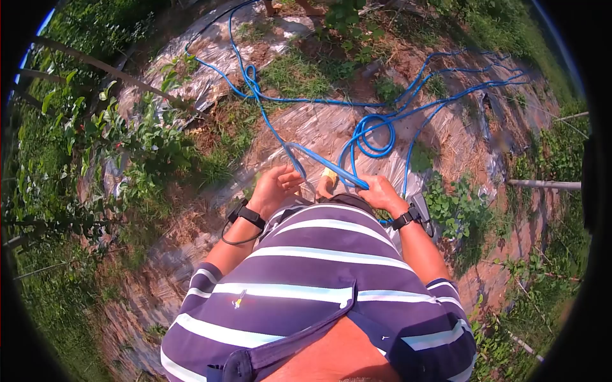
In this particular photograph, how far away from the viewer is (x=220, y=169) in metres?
1.287

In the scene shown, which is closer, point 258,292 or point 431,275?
point 258,292

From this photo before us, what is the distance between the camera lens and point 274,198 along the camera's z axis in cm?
48.0

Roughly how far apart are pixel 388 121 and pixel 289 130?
73.2 centimetres

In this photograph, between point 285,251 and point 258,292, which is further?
point 285,251

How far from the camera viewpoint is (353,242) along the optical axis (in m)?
0.285

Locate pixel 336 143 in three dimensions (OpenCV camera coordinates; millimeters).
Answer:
(263, -276, 1310)

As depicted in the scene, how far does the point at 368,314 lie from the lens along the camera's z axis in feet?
0.511

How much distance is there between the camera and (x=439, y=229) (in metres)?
1.206

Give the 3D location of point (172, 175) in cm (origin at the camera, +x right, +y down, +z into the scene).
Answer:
(-95.9, -6.3, 127.6)

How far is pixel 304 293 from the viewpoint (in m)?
0.190

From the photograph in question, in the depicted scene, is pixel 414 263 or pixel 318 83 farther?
pixel 318 83

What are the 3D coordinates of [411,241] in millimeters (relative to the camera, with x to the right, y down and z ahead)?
(255, 130, 376)

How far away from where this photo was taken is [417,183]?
49.44 inches

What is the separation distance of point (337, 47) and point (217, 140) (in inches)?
46.38

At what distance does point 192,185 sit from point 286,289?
134.6cm

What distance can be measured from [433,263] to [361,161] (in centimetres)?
105.0

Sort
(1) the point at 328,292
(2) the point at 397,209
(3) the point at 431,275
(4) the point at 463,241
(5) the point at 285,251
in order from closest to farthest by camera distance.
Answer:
(1) the point at 328,292 → (5) the point at 285,251 → (3) the point at 431,275 → (2) the point at 397,209 → (4) the point at 463,241

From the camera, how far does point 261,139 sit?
1.315 m

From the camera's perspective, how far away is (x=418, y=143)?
1.263 meters

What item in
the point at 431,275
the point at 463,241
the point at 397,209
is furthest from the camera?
the point at 463,241

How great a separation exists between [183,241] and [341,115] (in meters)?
1.582

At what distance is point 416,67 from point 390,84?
1.591 feet
